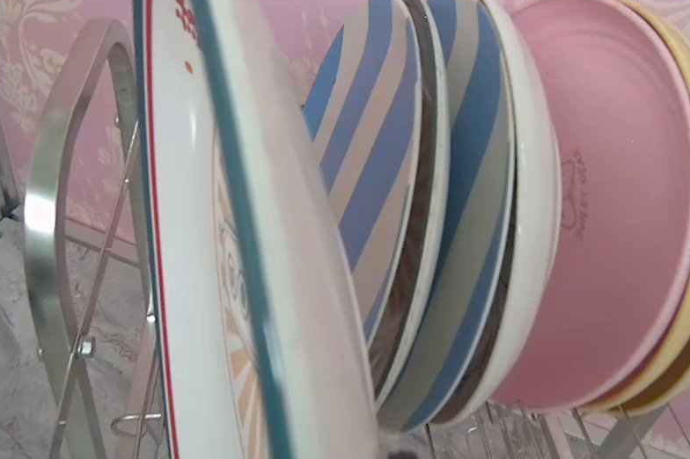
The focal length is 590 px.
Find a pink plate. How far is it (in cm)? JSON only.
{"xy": [613, 81], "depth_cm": 28.9}
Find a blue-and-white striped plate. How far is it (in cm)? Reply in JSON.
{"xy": [478, 91], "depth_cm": 24.0}
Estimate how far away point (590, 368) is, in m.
0.26
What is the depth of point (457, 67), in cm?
25.9
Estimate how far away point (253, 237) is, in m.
0.07
